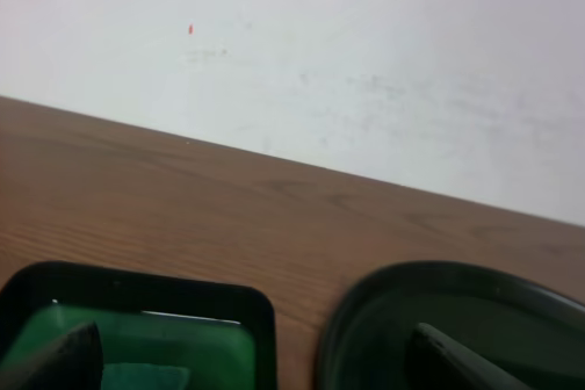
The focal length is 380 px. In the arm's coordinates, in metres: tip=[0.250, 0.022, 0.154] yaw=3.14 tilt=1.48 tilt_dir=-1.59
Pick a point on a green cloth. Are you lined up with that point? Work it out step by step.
Green cloth: pixel (142, 388)
Where the gripper would land if lowered straight down: below the picture
Offset right in the picture ~ -0.043 m
Offset up in the picture ~ 0.078 m
Picture right, in the arm's axes = (cos(yaw), sin(yaw)) = (cos(3.14), sin(3.14)) = (-1.000, 0.002)
Picture up, in the arm's axes = (-sin(yaw), cos(yaw)) = (-0.002, -1.000)
Move = offset right * picture right + offset up * picture up = -0.043 * (-1.000, 0.002) + 0.078 * (-0.002, -1.000) = (0.043, -0.078) m
Goal = tip + move = (0.250, 0.022) + (0.043, -0.078) = (0.293, -0.056) m
Length of the move = sqrt(0.043**2 + (-0.078)**2) = 0.089 m
Lined up (within 0.02 m)? 0.089 >= 0.02, so no
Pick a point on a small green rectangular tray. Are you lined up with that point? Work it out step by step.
Small green rectangular tray: pixel (196, 325)
Where the gripper would land if lowered straight down: below the picture
Offset right in the picture ~ -0.016 m
Offset up in the picture ~ 0.147 m
Picture right, in the arm's axes = (cos(yaw), sin(yaw)) = (cos(3.14), sin(3.14)) = (-1.000, 0.002)
Picture up, in the arm's axes = (-sin(yaw), cos(yaw)) = (-0.002, -1.000)
Move = offset right * picture right + offset up * picture up = -0.016 * (-1.000, 0.002) + 0.147 * (-0.002, -1.000) = (0.016, -0.147) m
Goal = tip + move = (0.250, 0.022) + (0.016, -0.147) = (0.266, -0.125) m
Length of the move = sqrt(0.016**2 + (-0.147)**2) = 0.148 m
Lined up (within 0.02 m)? 0.148 >= 0.02, so no
